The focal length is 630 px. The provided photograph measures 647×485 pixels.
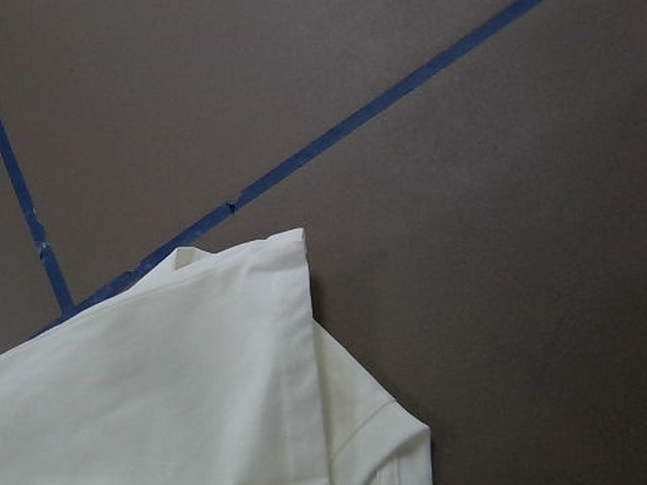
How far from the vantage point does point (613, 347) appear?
0.995 ft

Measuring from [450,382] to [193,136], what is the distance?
0.230 m

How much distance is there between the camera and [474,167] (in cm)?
35.6

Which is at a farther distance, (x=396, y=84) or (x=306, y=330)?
(x=396, y=84)

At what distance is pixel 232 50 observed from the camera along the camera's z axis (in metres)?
0.439

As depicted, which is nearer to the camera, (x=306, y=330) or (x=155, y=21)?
(x=306, y=330)

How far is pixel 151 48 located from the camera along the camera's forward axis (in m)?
0.462

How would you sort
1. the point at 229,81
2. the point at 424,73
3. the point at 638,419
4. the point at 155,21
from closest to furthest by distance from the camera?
the point at 638,419 → the point at 424,73 → the point at 229,81 → the point at 155,21

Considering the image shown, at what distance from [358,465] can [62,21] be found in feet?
1.357

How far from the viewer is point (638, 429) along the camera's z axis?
0.944 feet

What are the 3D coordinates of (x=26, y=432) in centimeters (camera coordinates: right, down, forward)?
(-18.1, 11.6, 37.2)

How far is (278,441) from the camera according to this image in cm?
32.5

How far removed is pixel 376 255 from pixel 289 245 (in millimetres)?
49

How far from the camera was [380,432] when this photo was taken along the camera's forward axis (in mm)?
311

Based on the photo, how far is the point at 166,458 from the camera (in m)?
0.337

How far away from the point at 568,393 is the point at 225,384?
0.567 ft

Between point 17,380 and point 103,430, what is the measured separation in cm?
7.6

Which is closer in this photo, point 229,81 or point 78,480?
point 78,480

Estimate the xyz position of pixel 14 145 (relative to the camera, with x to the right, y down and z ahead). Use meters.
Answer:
(-0.234, -0.073, 0.470)

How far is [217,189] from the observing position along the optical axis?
0.401m

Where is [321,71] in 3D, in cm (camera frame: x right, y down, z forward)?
(-0.2, -10.9, 41.0)

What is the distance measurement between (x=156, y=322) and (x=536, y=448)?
21.6 cm

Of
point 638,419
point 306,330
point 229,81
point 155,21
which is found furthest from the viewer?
point 155,21
